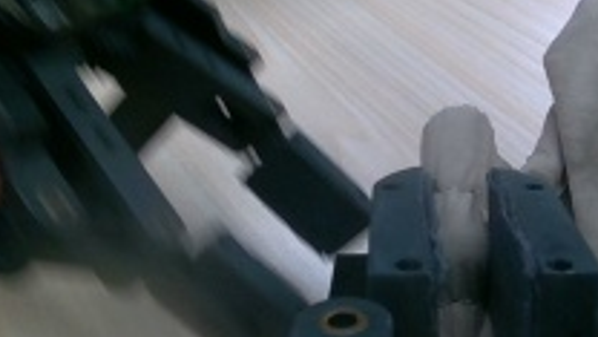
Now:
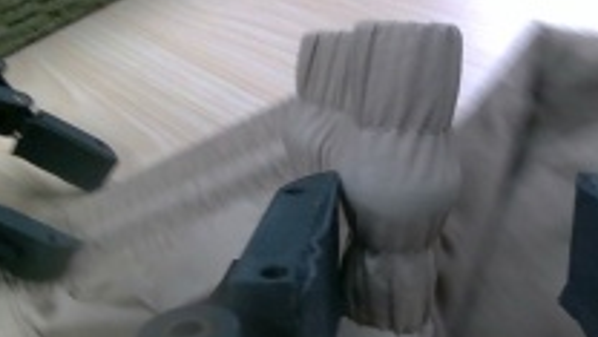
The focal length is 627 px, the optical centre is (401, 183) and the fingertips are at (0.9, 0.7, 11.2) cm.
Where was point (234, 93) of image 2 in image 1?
[449, 83]
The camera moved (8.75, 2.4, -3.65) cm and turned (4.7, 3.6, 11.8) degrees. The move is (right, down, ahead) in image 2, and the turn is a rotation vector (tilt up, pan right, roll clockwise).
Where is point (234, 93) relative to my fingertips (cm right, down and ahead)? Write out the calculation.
Match in image 1: (449, 83)
Lens distortion: small
Without the rotation = (449, 83) rotated by (-4.7, -3.6, -11.8) degrees = (394, 131)
Shift in x = 394 - 234 = 160 px
Pixels from centre = 394 - 401 = -7 px
Depth = (focal length · move right - pixels from centre · move ahead) / shift = (627 · 8.75 - (-7) · (-3.65)) / 160 = (5486.25 - 25.55) / 160 = 5460.7 / 160 = 34.1 cm
Right of the camera = (x - centre x) · depth / focal length = (234 - 401) · 34.1 / 627 = -9.1 cm
Down from the camera = (y - centre y) · depth / focal length = (93 - 183) · 34.1 / 627 = -4.9 cm
Offset = (right, down, depth) - fingertips = (-9.1, -4.9, 34.1) - (0.9, 0.7, 11.2) = (-10.0, -5.6, 22.9) cm
Between the fingers? no
